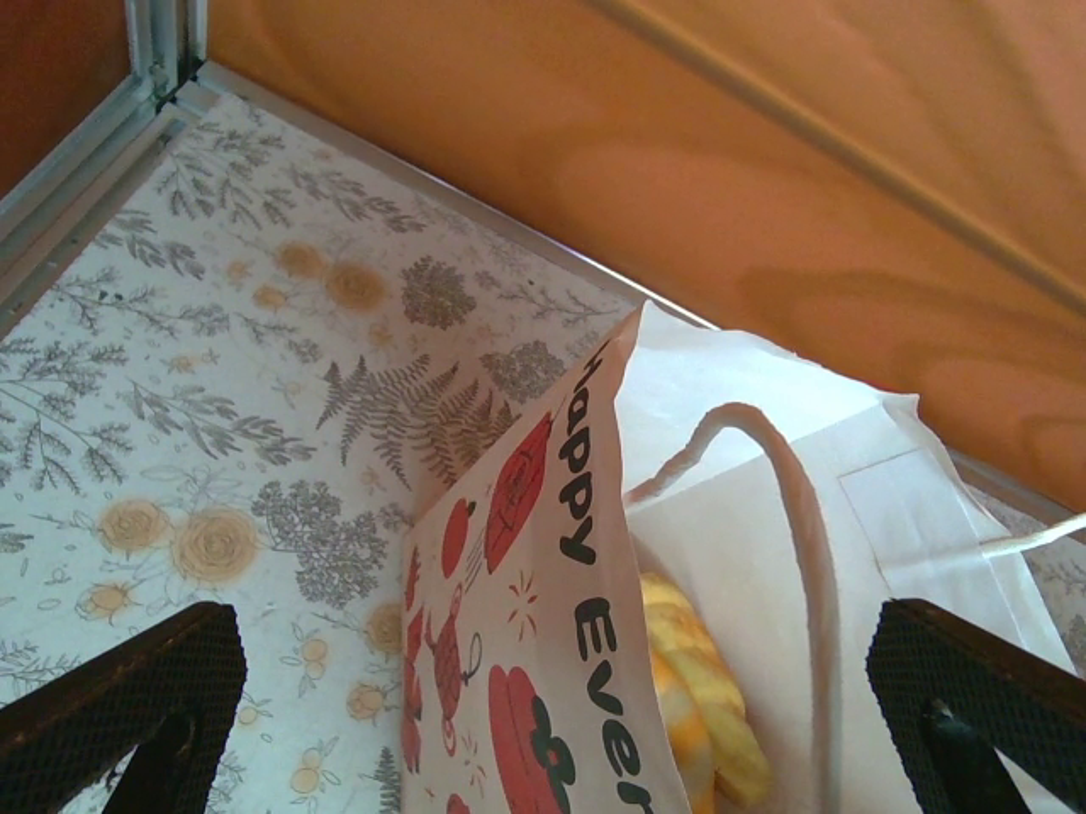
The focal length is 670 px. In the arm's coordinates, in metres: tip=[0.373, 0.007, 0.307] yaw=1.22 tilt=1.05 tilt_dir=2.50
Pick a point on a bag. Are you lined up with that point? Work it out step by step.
Bag: at (530, 699)
Going straight down, the gripper lands at: (290, 737)
Gap right in the image: about 0.040 m
Gap up in the image: about 0.002 m
Image right, in the arm's axes = (cos(yaw), sin(yaw)) = (cos(1.22), sin(1.22)) = (0.344, 0.939)
Image up, in the arm's axes = (-sin(yaw), cos(yaw)) = (-0.939, 0.344)
Move = gap right * image right + gap up * image up = 0.040 * (0.344, 0.939) + 0.002 * (-0.939, 0.344) = (0.012, 0.038) m
Goal = tip + move = (0.373, 0.007) + (0.012, 0.038) = (0.385, 0.045) m
Distance to move = sqrt(0.012^2 + 0.038^2) = 0.040 m
Lined up (within 0.02 m)? 0.040 >= 0.02, so no
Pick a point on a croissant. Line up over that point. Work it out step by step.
Croissant: at (681, 640)
Going straight down, the gripper lands at: (290, 737)
Gap right in the image: about 0.147 m
Gap up in the image: about 0.038 m
Image right, in the arm's axes = (cos(yaw), sin(yaw)) = (cos(1.22), sin(1.22)) = (0.344, 0.939)
Image up, in the arm's axes = (-sin(yaw), cos(yaw)) = (-0.939, 0.344)
Move = gap right * image right + gap up * image up = 0.147 * (0.344, 0.939) + 0.038 * (-0.939, 0.344) = (0.015, 0.151) m
Goal = tip + move = (0.373, 0.007) + (0.015, 0.151) = (0.388, 0.158) m
Distance to move = sqrt(0.015^2 + 0.151^2) = 0.152 m
Lined up before the move (within 0.02 m)? 0.152 >= 0.02, so no
